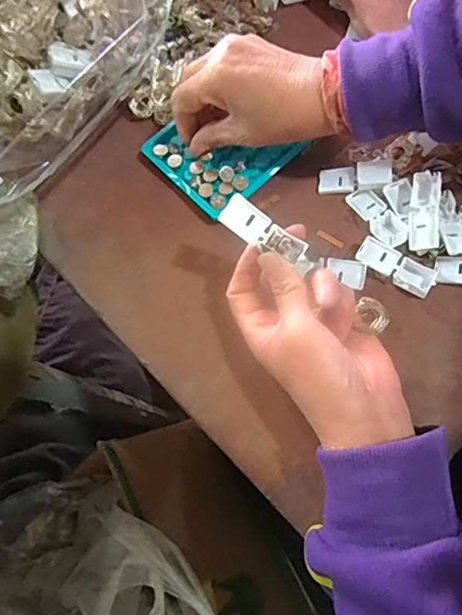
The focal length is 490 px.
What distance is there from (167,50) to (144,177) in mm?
114

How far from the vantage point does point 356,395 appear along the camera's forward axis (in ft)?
0.830

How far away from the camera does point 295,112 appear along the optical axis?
1.015 ft

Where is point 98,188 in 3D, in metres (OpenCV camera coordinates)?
(-0.103, -0.096, 0.406)

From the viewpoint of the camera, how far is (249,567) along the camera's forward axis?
22.55 inches

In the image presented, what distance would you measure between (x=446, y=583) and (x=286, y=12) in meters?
0.453

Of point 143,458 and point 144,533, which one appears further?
point 143,458

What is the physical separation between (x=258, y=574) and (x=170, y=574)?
5.83 inches

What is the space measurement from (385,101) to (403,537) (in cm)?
24.6

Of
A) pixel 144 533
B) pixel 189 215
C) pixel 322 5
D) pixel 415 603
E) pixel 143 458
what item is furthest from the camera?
pixel 143 458

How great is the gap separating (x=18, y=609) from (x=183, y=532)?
194 millimetres

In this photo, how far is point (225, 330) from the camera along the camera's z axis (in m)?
0.344

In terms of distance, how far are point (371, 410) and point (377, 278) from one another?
0.115 meters

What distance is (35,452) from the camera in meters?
0.766

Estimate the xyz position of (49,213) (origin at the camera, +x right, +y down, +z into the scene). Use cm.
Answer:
(-14.0, -7.5, 40.6)

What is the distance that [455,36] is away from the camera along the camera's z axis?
0.859ft

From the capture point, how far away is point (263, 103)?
313mm

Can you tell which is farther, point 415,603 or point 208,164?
point 208,164

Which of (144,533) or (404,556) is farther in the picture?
(144,533)

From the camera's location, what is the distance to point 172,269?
370 mm

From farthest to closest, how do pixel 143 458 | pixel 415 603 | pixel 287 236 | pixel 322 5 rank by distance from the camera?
1. pixel 143 458
2. pixel 322 5
3. pixel 287 236
4. pixel 415 603

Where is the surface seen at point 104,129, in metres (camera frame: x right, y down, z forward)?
(-0.102, -0.149, 0.422)

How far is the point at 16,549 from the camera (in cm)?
62.7
